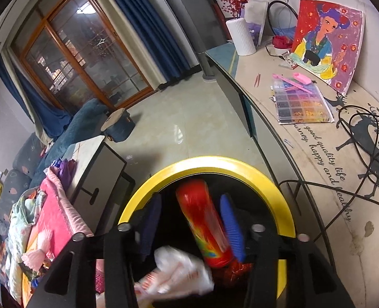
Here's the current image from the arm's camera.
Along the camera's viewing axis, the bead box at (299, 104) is 0.294 metres out.
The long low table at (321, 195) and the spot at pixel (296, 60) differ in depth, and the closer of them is the long low table at (321, 195).
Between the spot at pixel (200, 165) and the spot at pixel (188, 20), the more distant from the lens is the spot at pixel (188, 20).
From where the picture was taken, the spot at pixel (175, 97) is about 1.642 metres away.
